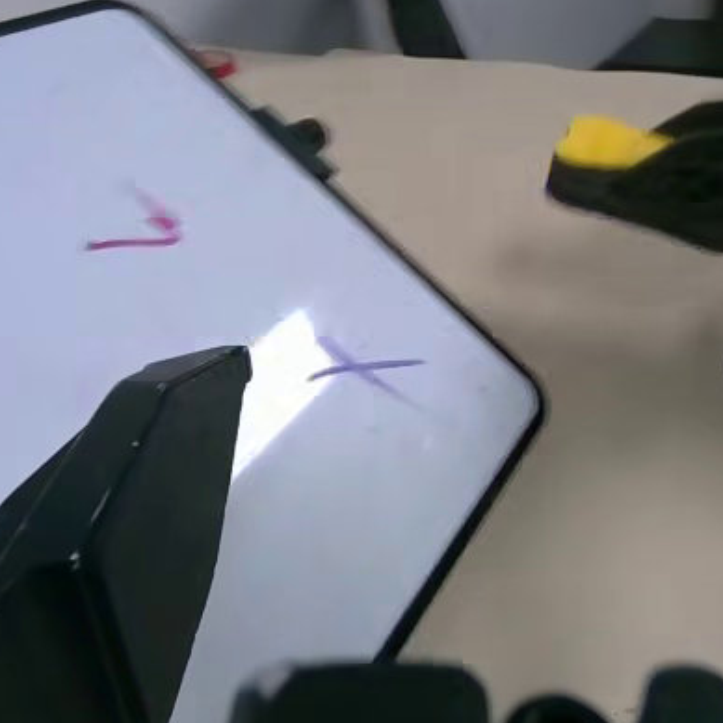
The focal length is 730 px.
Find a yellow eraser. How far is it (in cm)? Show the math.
Location: (601, 144)
Edge pixels: (560, 142), (671, 142)
Size in the image = 671 - 560 = 111 px
True size: about 3.5 cm
Distance = focal length * true size / size in the image = 730 * 3.5 / 111 = 23.0 cm
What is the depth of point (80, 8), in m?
0.23
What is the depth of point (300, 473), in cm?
18.7
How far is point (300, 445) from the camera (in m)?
0.19
